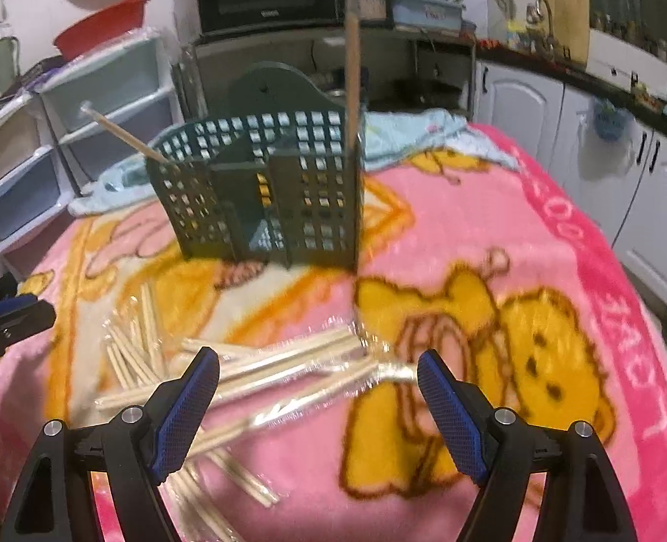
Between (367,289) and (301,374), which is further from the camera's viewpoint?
(367,289)

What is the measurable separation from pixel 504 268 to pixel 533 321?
0.181ft

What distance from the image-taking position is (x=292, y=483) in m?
0.138

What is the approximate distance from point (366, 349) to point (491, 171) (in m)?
0.340

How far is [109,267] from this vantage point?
28.3 cm

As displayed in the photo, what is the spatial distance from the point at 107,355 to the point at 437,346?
26.2 cm

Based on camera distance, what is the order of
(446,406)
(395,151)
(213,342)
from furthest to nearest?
(395,151) → (213,342) → (446,406)

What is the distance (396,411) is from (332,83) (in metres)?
1.014

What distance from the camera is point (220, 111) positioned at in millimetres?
240

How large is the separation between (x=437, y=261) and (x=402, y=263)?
3.1cm

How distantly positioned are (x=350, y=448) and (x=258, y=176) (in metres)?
0.193

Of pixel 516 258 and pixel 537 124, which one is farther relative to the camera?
pixel 537 124

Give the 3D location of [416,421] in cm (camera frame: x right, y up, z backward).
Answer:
(5.0, -8.9, -16.2)

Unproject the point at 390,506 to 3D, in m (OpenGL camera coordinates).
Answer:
(0.032, -0.126, -0.125)

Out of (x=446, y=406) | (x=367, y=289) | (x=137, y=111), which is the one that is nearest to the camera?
(x=446, y=406)

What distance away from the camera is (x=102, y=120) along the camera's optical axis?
15.6cm

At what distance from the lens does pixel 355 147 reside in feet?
0.596

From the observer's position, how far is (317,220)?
0.228 metres

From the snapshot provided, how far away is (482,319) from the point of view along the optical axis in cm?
21.2

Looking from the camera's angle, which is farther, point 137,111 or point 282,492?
point 137,111

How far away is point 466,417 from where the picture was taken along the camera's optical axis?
0.075 metres

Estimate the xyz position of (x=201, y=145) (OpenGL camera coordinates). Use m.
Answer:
(-0.129, 0.125, -0.265)

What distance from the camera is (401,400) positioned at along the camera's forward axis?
6.78 inches
